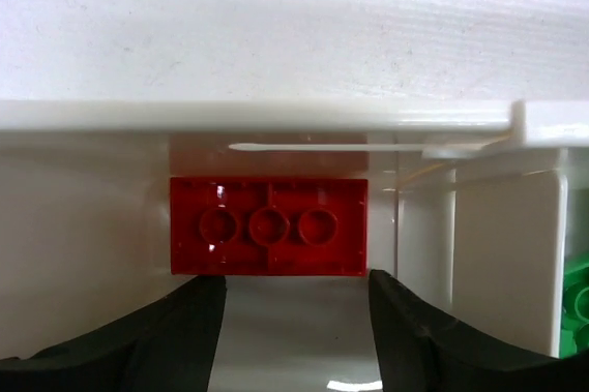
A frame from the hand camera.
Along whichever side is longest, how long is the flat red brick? ~57 millimeters
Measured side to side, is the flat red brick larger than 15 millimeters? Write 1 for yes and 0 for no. 1
